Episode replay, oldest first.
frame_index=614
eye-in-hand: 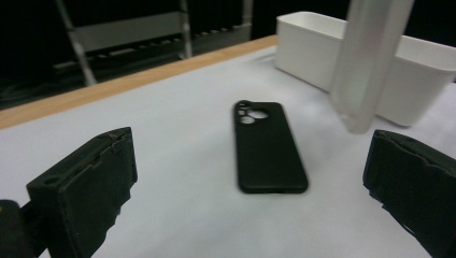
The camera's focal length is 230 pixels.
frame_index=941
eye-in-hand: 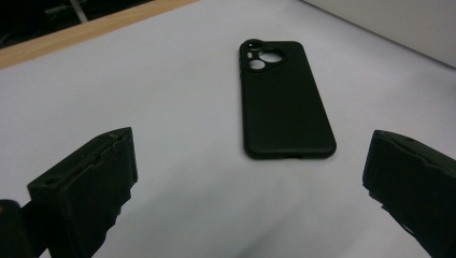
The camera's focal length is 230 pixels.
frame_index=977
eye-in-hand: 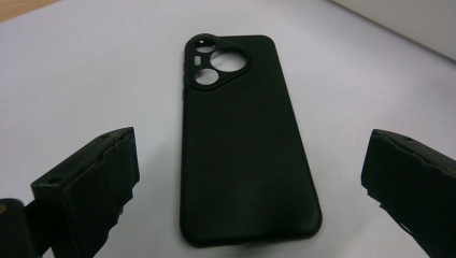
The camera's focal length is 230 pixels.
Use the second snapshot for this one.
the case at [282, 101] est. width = 7.5 cm
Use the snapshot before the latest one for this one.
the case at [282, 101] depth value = 22.3 cm
